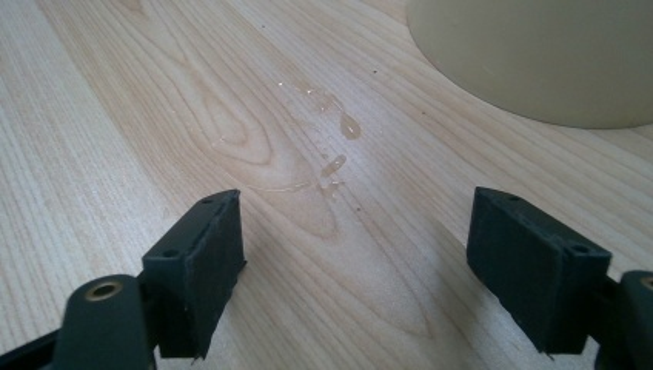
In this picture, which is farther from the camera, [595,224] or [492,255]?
[595,224]

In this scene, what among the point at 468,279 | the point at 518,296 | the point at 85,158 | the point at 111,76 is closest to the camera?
the point at 518,296

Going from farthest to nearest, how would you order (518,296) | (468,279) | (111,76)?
(111,76)
(468,279)
(518,296)

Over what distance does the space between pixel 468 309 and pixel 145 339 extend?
0.09 m

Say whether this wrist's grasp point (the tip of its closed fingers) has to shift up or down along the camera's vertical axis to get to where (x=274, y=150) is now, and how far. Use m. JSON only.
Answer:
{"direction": "up", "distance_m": 0.019}

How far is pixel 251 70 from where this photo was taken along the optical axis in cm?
14.6

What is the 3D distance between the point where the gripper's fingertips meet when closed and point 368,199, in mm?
6

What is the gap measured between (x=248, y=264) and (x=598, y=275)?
85mm

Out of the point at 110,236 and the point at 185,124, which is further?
the point at 185,124

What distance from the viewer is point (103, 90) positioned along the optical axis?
141 millimetres

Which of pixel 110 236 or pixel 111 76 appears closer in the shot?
pixel 110 236

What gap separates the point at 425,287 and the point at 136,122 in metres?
0.12

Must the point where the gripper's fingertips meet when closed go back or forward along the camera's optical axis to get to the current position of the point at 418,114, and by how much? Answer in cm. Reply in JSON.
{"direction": "forward", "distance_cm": 2.1}

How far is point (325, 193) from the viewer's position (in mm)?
116

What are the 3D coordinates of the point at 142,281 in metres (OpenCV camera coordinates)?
(-0.032, 0.017, 0.058)

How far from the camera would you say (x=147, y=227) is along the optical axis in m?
0.11

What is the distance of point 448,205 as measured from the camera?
4.45 inches

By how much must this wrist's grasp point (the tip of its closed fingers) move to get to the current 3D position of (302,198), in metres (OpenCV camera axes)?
(-0.017, -0.002, 0.002)

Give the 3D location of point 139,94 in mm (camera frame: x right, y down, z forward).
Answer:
(-78, -38, 140)

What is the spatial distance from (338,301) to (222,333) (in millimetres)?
34

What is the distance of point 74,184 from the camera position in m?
0.12

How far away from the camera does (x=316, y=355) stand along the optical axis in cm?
9.1

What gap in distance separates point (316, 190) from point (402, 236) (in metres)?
0.03

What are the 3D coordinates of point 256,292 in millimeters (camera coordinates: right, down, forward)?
(-21, 32, 99)

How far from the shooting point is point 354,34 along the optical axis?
158 mm

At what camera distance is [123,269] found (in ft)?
0.34

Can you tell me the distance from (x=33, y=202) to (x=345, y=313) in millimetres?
113
